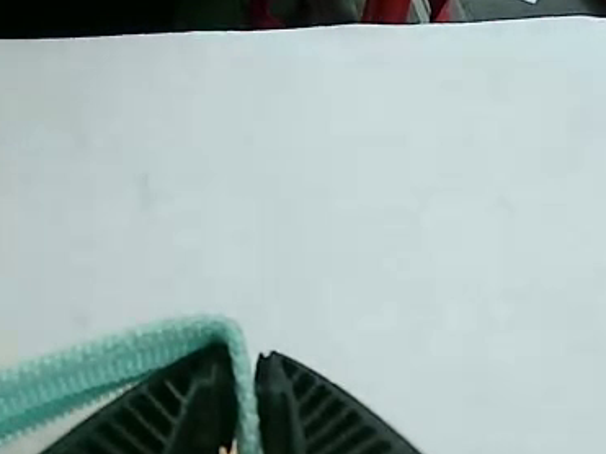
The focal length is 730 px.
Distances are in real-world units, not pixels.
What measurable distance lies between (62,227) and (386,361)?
14.5 cm

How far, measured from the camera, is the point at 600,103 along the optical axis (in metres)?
0.36

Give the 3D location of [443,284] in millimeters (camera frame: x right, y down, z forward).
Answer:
(59, 25, 314)

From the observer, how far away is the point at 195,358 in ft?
0.44

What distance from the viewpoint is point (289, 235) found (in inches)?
12.41

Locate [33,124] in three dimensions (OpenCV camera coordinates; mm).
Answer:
(-119, -45, 323)

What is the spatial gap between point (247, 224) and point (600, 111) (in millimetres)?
181

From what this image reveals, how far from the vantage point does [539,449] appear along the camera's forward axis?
29.1cm

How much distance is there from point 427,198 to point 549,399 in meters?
0.10

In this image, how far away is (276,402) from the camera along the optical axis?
12.5cm

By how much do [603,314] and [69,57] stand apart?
0.26m

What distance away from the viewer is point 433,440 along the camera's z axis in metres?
0.29

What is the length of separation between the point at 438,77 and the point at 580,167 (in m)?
0.08

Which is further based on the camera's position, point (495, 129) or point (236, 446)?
point (495, 129)

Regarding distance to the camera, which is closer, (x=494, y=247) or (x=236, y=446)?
(x=236, y=446)

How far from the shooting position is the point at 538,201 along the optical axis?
0.34 meters

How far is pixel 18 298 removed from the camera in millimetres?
290

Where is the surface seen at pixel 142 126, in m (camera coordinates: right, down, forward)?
(-0.072, -0.045, 0.329)

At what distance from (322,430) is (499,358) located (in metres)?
0.21

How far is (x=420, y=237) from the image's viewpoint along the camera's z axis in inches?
12.70
